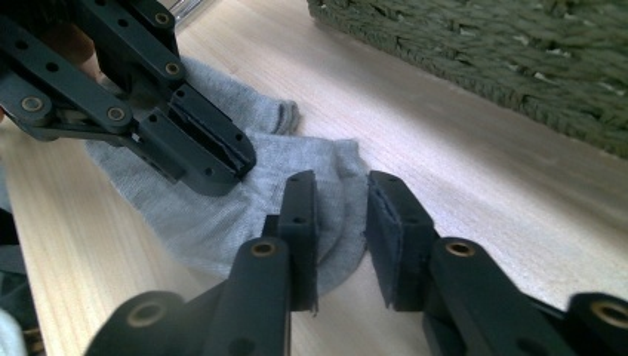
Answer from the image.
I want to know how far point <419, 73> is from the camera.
13.9 centimeters
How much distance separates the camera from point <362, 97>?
14.4 centimeters
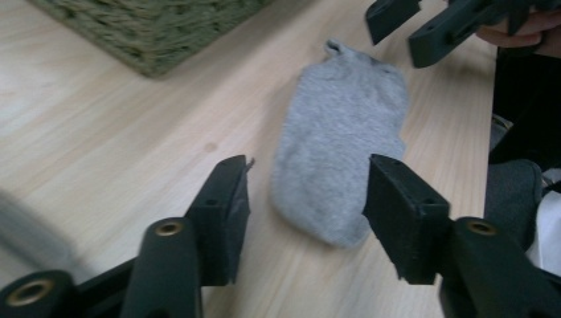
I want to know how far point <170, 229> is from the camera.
6.7 centimeters
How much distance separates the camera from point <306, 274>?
12.4 centimeters
